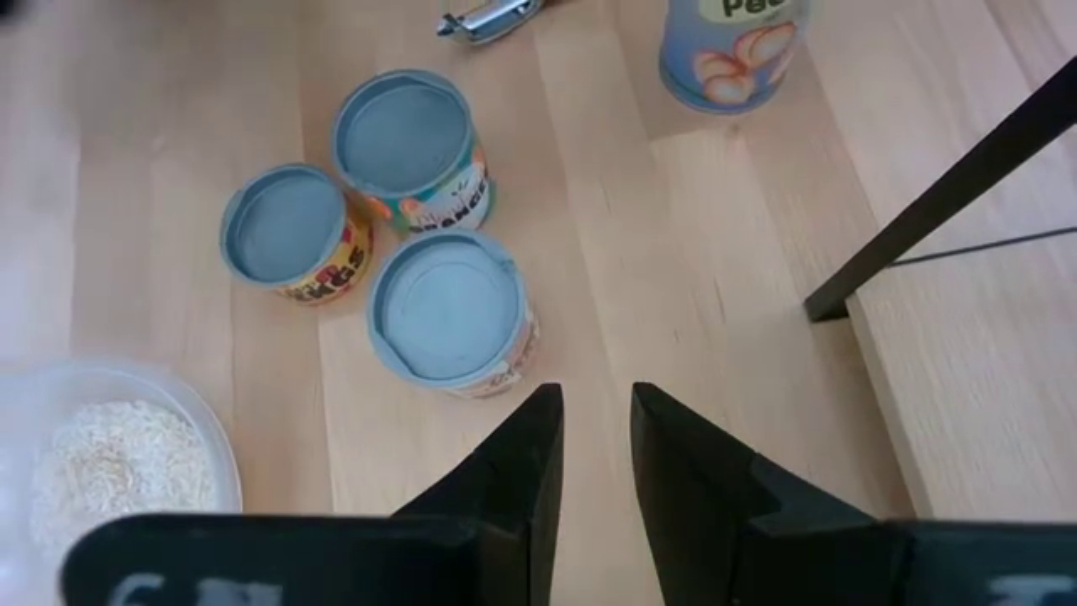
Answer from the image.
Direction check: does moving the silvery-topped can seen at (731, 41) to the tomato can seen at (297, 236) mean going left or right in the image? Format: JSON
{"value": "left"}
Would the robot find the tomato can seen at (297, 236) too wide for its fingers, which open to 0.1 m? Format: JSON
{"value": false}
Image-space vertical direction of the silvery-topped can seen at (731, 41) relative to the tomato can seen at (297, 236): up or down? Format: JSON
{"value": "up"}
